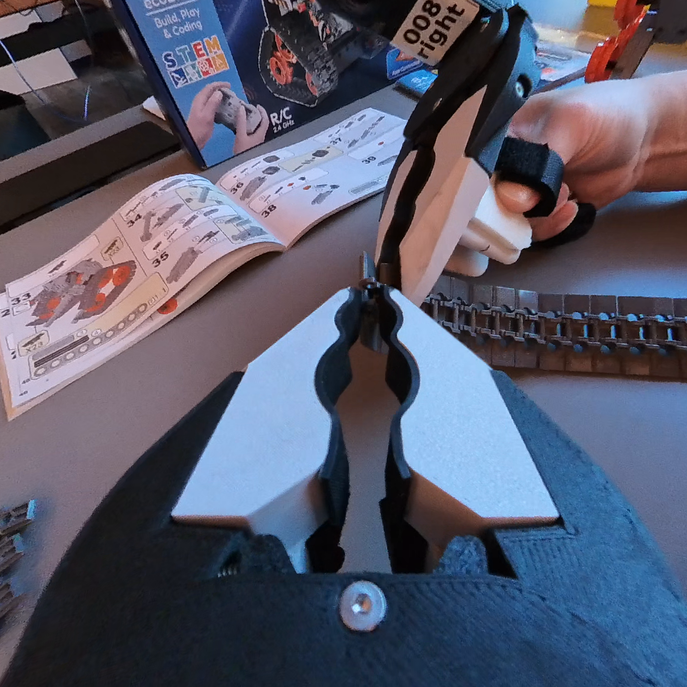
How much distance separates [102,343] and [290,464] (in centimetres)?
22.5

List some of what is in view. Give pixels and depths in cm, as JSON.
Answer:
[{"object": "booklet", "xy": [160, 260], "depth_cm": 27.2}, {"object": "track", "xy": [614, 334], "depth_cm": 16.9}]

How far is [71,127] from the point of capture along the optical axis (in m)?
2.584

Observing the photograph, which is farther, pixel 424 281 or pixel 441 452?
pixel 424 281

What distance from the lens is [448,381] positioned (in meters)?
0.091

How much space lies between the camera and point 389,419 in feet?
0.606

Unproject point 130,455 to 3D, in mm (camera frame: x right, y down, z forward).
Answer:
(-103, 54, 202)

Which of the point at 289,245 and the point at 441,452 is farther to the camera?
the point at 289,245

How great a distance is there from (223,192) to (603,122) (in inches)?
10.85

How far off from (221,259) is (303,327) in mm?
168

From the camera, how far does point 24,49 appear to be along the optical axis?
3.916 feet

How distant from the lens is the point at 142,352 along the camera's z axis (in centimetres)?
24.4

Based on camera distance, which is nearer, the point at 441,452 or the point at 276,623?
the point at 276,623

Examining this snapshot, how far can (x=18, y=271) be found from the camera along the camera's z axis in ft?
1.055

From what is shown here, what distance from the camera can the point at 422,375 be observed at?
93mm

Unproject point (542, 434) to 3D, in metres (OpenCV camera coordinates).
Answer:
(0.041, 0.018, 0.076)

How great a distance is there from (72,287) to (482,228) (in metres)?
0.282

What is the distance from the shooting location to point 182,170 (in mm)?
382
